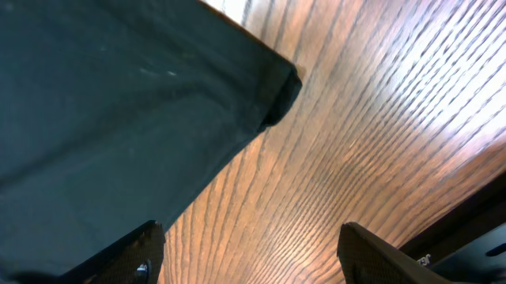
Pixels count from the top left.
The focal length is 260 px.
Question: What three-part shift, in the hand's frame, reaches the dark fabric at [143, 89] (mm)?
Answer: 70 millimetres left, then 33 millimetres up, then 93 millimetres forward.

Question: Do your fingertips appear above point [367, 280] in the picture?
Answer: Yes.

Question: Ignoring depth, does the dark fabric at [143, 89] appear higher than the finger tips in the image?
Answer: Yes.

